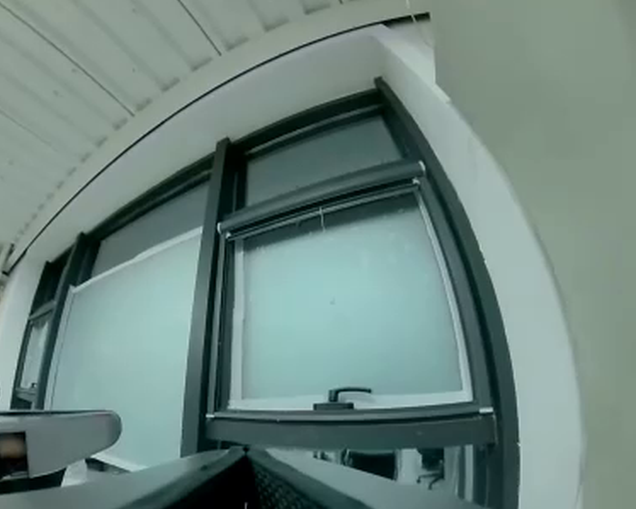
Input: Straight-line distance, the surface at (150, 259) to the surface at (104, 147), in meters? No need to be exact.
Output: approx. 1.0 m
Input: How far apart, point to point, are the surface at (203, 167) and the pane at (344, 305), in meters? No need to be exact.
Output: approx. 1.3 m
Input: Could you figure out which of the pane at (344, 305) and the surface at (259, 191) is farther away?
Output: the surface at (259, 191)
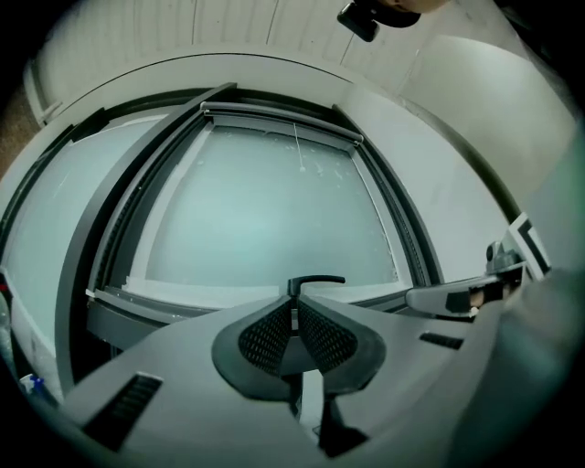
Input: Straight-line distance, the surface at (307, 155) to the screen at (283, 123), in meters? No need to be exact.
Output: approx. 0.2 m
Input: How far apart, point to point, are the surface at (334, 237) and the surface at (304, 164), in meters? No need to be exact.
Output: approx. 0.3 m
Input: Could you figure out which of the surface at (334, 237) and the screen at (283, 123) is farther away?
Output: the screen at (283, 123)
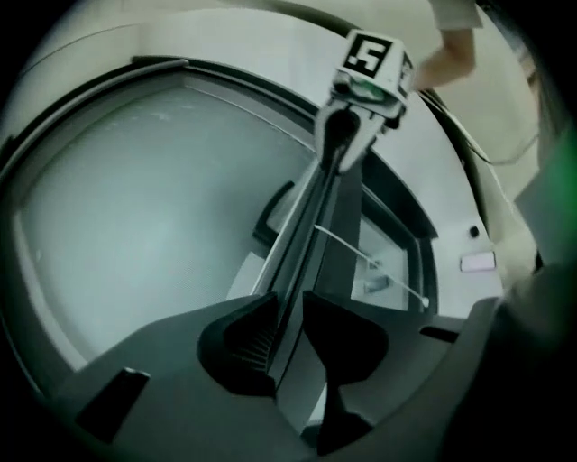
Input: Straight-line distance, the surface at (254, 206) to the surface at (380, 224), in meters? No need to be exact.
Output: approx. 0.6 m
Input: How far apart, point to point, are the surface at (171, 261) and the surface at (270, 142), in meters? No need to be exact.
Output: approx. 0.4 m
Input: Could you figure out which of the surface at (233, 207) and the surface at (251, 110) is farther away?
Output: the surface at (251, 110)
